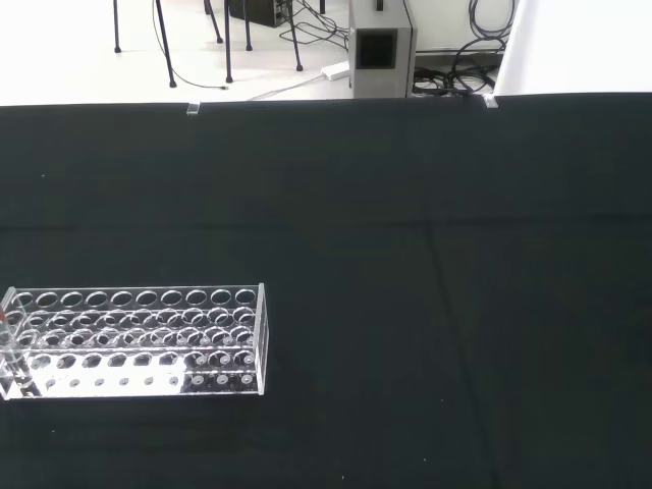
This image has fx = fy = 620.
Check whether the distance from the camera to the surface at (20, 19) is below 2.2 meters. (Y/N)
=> N
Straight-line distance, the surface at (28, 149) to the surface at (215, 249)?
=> approximately 0.39 meters
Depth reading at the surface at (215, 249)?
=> approximately 0.78 meters
